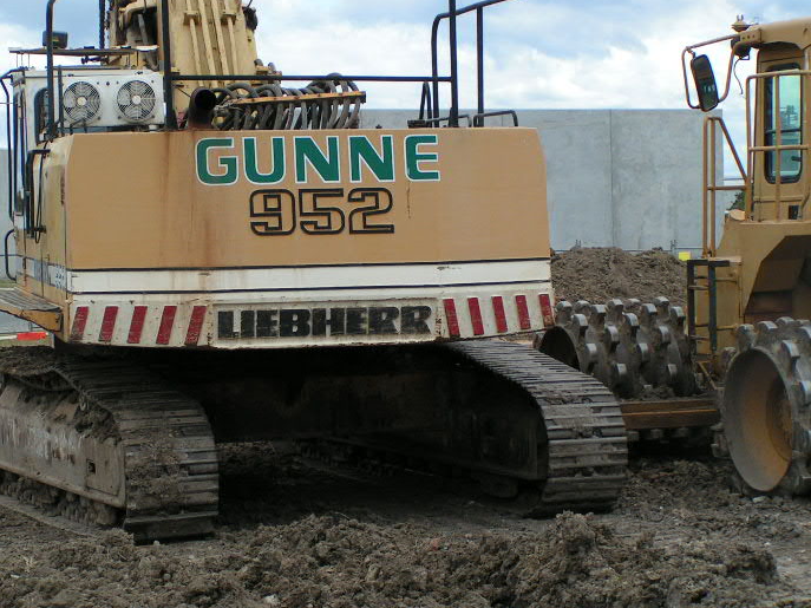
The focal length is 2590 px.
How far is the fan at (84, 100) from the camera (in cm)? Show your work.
Endpoints: (82, 80), (82, 125)
Physical size ≈ 31.4 cm
Size in pixels = 125 - 80 = 45 px
Distance = focal length · physical size / size in pixels = 2590 · 31.4 / 45 = 1807.2 cm
